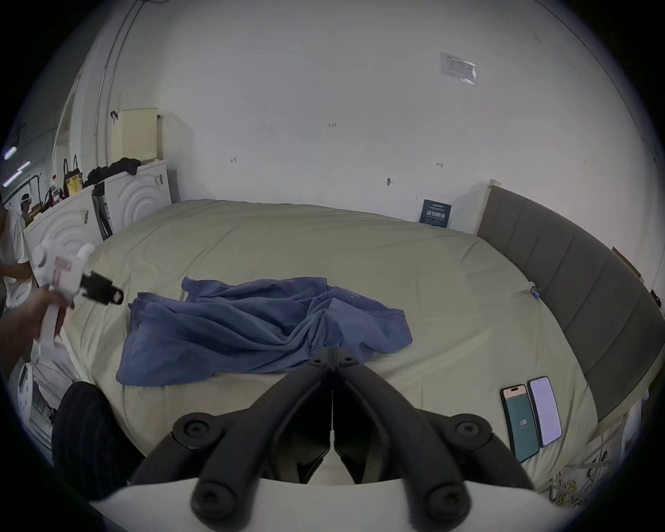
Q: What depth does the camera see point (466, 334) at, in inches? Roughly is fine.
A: About 14 inches
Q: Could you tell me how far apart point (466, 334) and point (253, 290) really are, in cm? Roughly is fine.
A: About 48 centimeters
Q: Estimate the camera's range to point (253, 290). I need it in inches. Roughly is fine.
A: About 16 inches
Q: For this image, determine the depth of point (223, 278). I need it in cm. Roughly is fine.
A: About 46 centimeters
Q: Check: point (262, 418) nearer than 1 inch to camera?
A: No
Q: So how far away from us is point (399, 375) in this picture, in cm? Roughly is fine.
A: About 29 centimeters
